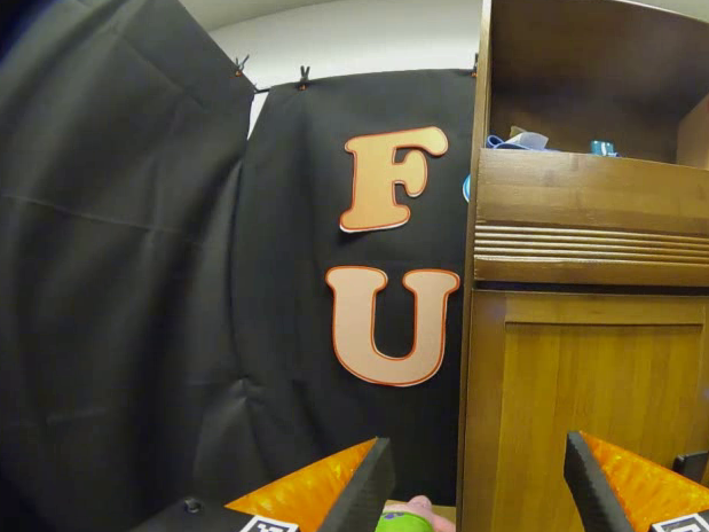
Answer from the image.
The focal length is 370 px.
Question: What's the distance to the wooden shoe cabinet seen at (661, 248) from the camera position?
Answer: 247 mm or so.

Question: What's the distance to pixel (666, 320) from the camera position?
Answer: 242 mm or so.

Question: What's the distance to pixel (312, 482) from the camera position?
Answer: 110 mm or so.

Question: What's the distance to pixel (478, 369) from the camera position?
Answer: 295 mm or so.

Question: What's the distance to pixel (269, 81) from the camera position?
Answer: 1206 mm or so.

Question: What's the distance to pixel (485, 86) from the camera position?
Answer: 372 mm or so.

